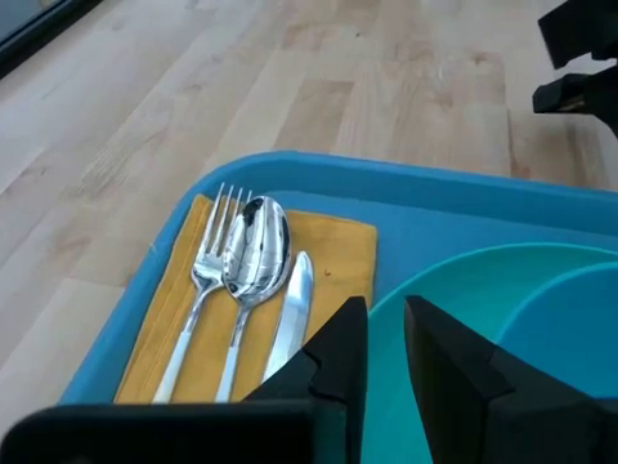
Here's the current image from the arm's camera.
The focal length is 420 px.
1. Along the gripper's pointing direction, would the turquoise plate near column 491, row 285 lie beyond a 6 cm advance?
Yes
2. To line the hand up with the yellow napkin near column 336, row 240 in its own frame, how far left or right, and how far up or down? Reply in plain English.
To line the gripper up with the yellow napkin near column 336, row 240 in its own frame, it should move 1 cm to the left and 4 cm down.
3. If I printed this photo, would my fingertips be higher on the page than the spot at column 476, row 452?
Yes.
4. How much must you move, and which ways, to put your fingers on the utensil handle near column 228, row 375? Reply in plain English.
My fingers reach the utensil handle near column 228, row 375 once I move 7 cm to the left, 8 cm down and 8 cm forward.
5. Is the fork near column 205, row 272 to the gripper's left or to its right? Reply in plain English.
In this image, the fork near column 205, row 272 sits on the gripper's left.
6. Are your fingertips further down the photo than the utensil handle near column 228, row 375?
No.
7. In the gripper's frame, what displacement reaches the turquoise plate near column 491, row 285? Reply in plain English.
In the end effector's own frame, reaching the turquoise plate near column 491, row 285 takes a move of 7 cm to the right, 5 cm down and 12 cm forward.
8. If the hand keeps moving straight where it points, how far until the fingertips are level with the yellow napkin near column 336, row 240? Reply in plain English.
The axial distance from the jaws to the yellow napkin near column 336, row 240 is 15 cm.
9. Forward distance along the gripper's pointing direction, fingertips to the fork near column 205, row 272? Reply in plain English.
Looking down the gripper's axis, the fingertips are behind the fork near column 205, row 272 by 13 cm.
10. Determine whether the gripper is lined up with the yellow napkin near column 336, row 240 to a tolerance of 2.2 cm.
No
